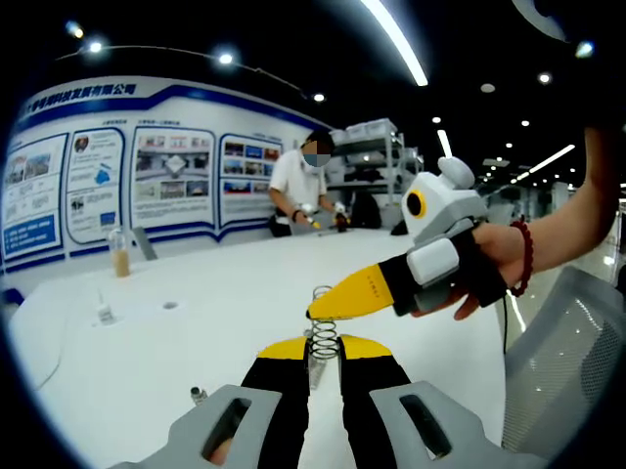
> What's the distance from my viewpoint to pixel (279, 334)?
[A] 315 mm [B] 92 mm [C] 170 mm
A
> Depth reading at pixel (477, 222)?
[A] 140 mm [B] 242 mm [C] 417 mm [D] 81 mm
A
> What's the z-distance of pixel (208, 230) from the camera?
[A] 2060 mm [B] 4277 mm
A
> More than 800 mm between the camera and pixel (159, 247)?
[A] No [B] Yes
B
> Pixel (335, 234): how much farther than pixel (449, 265)?
[A] 930 mm [B] 2199 mm [C] 604 mm [D] 1430 mm
D
> Please report the distance between the lens and pixel (323, 245).
[A] 680 mm [B] 1097 mm
B
